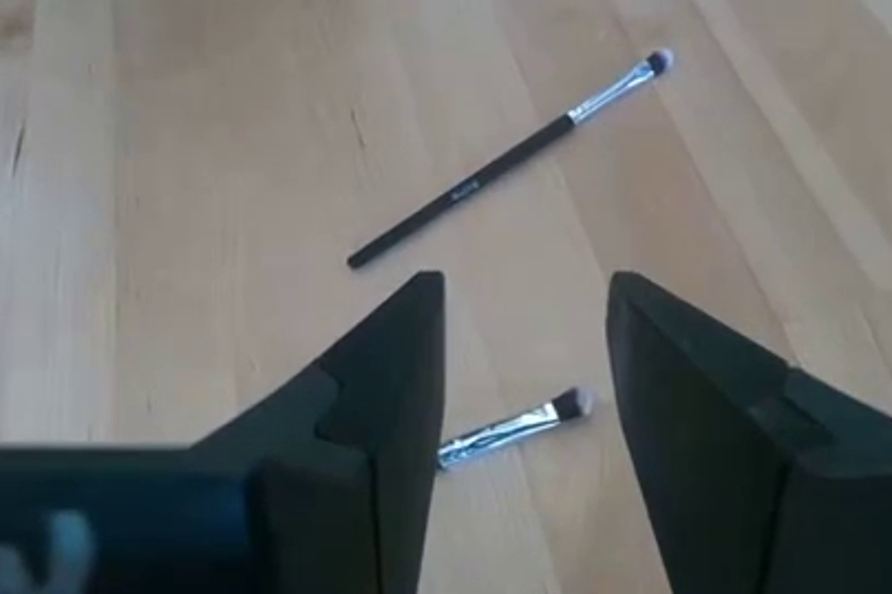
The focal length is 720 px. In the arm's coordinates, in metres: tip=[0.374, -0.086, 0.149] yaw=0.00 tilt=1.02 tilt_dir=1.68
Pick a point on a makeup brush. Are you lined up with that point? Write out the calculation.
Makeup brush: pixel (568, 409)
Spot straight below the gripper: (574, 539)
Gap right in the image ≈ 0.002 m
Gap up in the image ≈ 0.037 m
Image right, in the arm's axes = (cos(yaw), sin(yaw)) = (cos(0.00), sin(0.00)) = (1.000, 0.000)
Image up, in the arm's axes = (-sin(yaw), cos(yaw)) = (0.000, 1.000)
Move = gap right × image right + gap up × image up = 0.002 × (1.000, 0.000) + 0.037 × (0.000, 1.000) = (0.002, 0.037) m
Goal = tip + move = (0.374, -0.086) + (0.002, 0.037) = (0.376, -0.049) m
Length of the move = √(0.002² + 0.037²) = 0.037 m
Lined up (within 0.02 m)? 0.037 ≥ 0.02, so no
